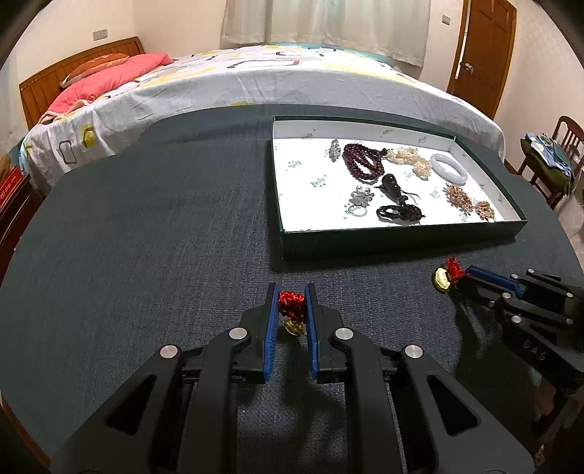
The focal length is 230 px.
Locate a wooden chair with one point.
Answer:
[540, 174]

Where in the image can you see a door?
(482, 47)

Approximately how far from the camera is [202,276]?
160 mm

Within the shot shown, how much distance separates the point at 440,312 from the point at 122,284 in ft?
0.86

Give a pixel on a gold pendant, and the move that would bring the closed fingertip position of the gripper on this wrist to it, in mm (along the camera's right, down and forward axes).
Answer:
[292,307], offset (0, 3, -15)

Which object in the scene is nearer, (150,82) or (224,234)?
(224,234)

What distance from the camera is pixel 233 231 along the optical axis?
7.45 inches

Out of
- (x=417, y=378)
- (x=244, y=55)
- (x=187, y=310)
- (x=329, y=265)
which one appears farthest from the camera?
(x=244, y=55)

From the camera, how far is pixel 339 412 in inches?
4.03

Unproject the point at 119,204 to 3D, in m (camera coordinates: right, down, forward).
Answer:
(-0.207, -0.037, 0.209)

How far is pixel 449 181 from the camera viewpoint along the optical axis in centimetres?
25.8

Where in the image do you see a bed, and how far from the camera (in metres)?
(255, 83), 0.436 metres

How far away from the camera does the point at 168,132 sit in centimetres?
35.7

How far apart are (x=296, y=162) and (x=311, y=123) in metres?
0.08

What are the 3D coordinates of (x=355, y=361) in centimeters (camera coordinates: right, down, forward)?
(2.1, 4.1, 6.3)

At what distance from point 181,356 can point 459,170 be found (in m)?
0.40

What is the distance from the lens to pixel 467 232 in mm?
168

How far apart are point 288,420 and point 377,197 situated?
215 mm

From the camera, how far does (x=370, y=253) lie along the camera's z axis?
17.4 centimetres

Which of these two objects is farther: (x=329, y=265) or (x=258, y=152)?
(x=258, y=152)

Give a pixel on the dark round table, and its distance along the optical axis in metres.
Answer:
[145, 226], 0.189 metres

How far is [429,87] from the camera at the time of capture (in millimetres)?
516

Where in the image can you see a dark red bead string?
[361, 162]
